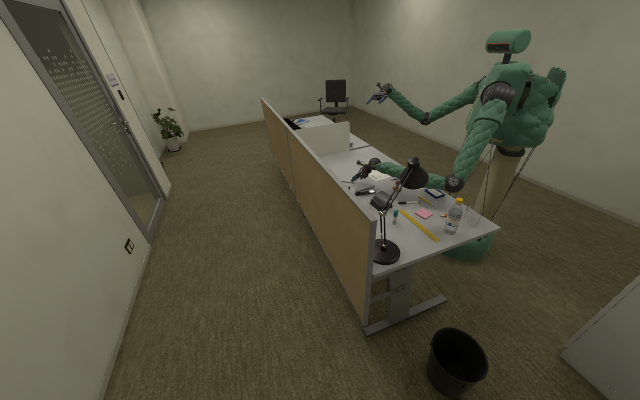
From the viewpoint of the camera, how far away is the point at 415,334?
5.168 feet

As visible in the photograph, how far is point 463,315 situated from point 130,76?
19.172 ft

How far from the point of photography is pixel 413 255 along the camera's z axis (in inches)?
46.29

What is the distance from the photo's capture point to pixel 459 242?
48.31 inches

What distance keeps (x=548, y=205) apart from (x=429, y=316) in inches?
83.25

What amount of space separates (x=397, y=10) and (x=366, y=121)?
2.082 m

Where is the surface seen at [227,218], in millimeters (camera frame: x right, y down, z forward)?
(-1093, 219, 2778)

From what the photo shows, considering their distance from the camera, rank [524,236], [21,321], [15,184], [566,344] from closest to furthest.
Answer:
[21,321]
[15,184]
[566,344]
[524,236]

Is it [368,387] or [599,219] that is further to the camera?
[599,219]

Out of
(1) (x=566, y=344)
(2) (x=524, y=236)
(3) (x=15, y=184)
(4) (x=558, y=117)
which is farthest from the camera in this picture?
(4) (x=558, y=117)

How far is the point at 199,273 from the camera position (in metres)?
2.124

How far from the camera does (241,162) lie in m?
4.087

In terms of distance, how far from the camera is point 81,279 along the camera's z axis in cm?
147.1

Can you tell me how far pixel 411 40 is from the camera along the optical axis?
424.5 centimetres

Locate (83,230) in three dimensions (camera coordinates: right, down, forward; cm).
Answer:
(-160.3, 20.7, 159.3)

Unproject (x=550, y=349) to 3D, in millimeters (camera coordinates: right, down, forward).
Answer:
(1424, 923, 1452)

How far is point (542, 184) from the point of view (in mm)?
2879

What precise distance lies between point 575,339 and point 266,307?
6.271ft

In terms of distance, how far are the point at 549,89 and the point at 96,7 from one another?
564.5 centimetres

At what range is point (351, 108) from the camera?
6.689 metres

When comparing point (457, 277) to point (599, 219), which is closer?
point (457, 277)

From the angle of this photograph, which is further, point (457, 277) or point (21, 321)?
point (457, 277)

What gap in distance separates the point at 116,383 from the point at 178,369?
0.365 m
